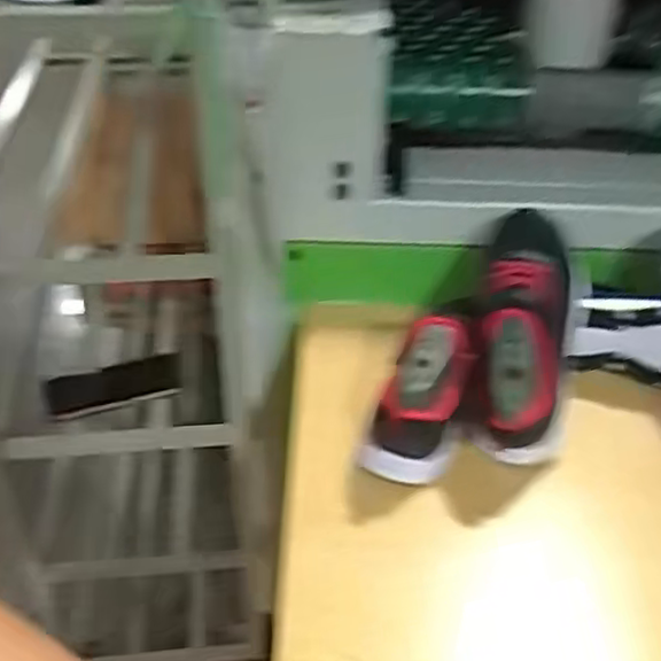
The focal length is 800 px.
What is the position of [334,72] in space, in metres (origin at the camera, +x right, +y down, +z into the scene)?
(0.004, -0.233, 0.732)

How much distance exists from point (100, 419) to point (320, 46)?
517mm

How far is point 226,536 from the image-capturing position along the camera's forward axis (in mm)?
1087

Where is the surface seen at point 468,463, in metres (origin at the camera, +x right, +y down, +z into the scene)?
(0.120, 0.116, 0.692)

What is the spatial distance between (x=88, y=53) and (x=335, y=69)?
0.646 m

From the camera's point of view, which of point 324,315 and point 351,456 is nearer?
point 351,456

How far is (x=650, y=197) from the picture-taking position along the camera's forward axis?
0.876m

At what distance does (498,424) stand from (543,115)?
0.332m

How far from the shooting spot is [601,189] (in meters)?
0.879

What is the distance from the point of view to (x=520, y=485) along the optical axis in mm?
682

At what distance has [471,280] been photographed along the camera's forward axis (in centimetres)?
86.4

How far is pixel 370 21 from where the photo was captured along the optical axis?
2.420ft

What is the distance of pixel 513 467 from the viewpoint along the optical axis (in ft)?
2.273

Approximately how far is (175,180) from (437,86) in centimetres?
49.5

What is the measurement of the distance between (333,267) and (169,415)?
0.290 m

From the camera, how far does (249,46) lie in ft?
2.307

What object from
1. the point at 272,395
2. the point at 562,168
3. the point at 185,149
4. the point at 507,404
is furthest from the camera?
the point at 185,149

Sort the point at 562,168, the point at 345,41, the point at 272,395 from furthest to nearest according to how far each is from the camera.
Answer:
1. the point at 272,395
2. the point at 562,168
3. the point at 345,41

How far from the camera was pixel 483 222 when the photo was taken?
82.0 centimetres

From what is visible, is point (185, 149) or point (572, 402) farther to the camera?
point (185, 149)

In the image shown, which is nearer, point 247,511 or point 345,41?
point 345,41

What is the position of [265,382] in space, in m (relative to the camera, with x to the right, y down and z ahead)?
(-0.078, 0.063, 0.961)

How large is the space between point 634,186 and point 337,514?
49.9 cm
